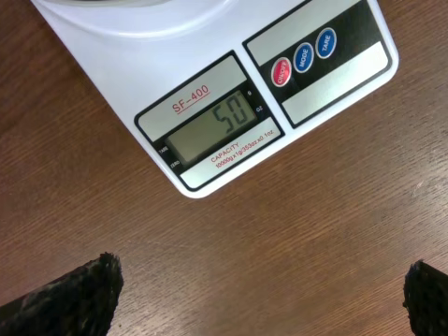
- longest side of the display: 50mm
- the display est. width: 19mm
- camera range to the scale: 166mm
